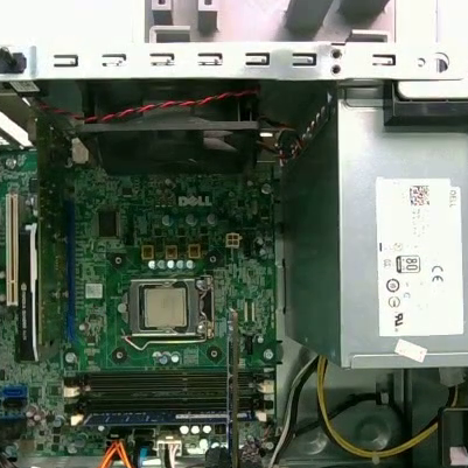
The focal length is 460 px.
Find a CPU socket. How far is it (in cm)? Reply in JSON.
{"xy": [167, 308], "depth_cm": 36.3}
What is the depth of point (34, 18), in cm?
37.9
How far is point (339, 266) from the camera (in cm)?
23.1
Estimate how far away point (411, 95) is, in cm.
21.7
